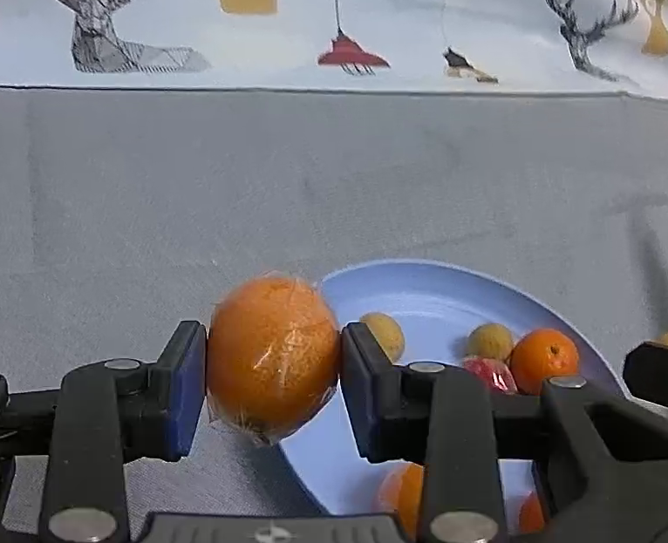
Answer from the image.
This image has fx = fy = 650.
Prompt: Between the large orange seen at [272, 359] and the spot seen at [34, 208], which is at greater depth? Answer in JSON.
Response: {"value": "spot seen at [34, 208]"}

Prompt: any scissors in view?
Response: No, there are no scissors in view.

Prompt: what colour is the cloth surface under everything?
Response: grey

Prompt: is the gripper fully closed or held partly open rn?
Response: It's partly open, with its jaws closed around an object.

Prompt: Is the light blue plate seen at [435, 295] in front of the spot at pixel [475, 508], as seen from the camera? Answer in JSON.
Response: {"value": false}

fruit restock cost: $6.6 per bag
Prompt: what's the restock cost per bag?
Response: $6.6 per bag

